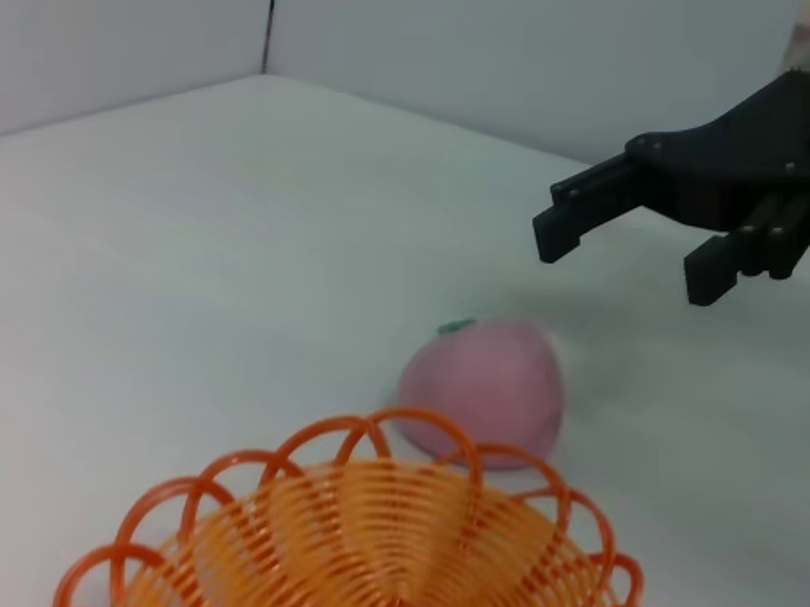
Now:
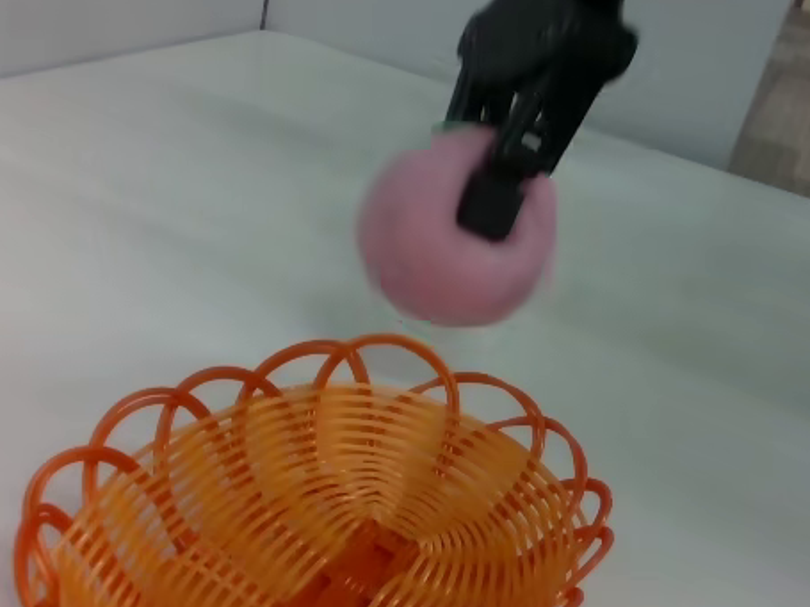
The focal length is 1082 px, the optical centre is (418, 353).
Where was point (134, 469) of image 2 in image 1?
[160, 563]
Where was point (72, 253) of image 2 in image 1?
[85, 319]
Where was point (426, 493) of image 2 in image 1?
[451, 568]
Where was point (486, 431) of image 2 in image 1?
[510, 503]
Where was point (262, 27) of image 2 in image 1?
[264, 71]
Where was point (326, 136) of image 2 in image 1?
[332, 182]
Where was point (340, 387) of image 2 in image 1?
[363, 462]
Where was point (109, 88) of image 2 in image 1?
[114, 140]
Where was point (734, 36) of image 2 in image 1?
[735, 70]
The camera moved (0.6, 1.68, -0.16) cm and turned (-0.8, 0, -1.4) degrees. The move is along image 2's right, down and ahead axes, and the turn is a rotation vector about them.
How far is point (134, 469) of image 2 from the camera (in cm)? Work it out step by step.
Same point in image 1: (160, 563)
Lens distortion: small
With the camera's turn undone = (160, 563) rotated by (0.8, 0, 1.4) degrees = (156, 541)
Shift in y = 541 - 469 = 72 px
Pixels from centre = 541 - 353 = 188 px
Depth = (focal length * move down - pixels from centre * move ahead) / shift = (1082 * 1.68 - 188 * (-0.16)) / 72 = (1817.76 - (-30.08)) / 72 = 1847.84 / 72 = 25.7 cm
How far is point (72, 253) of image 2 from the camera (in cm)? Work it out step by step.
Same point in image 1: (85, 319)
Lens distortion: small
With the camera's turn undone = (85, 319) rotated by (0.8, 0, 1.4) degrees = (86, 296)
Shift in y = 296 - 253 = 43 px
Pixels from centre = 296 - 353 = -57 px
Depth = (focal length * move down - pixels from centre * move ahead) / shift = (1082 * 1.68 - (-57) * (-0.16)) / 43 = (1817.76 - 9.12) / 43 = 1808.64 / 43 = 42.1 cm
